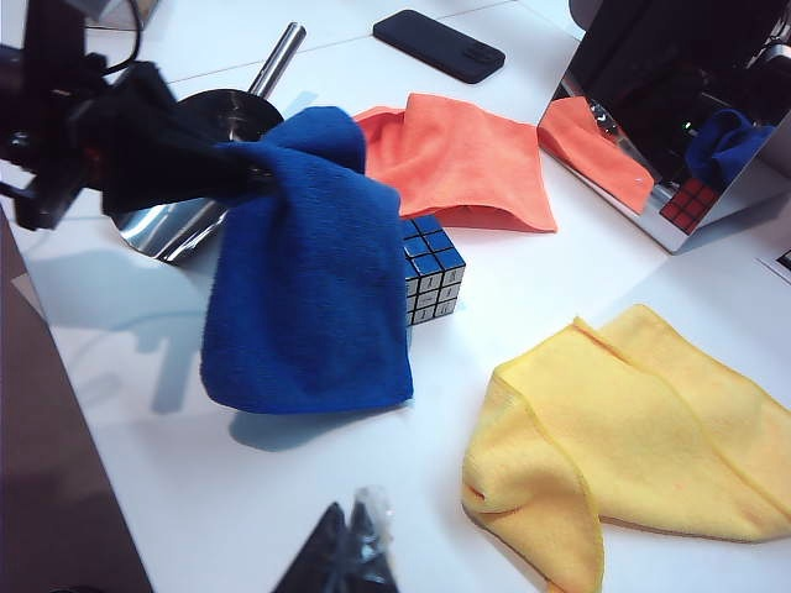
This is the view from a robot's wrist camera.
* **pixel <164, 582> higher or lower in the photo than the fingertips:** lower
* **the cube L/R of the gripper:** right
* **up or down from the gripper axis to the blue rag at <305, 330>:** down
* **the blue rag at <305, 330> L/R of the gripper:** left
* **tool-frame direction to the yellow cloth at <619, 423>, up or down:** down
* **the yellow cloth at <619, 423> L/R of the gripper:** right
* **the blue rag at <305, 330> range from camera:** 12.7 in
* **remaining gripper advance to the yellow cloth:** 8.3 in
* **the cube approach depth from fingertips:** 11.4 in
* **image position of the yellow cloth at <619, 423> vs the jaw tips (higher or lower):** higher
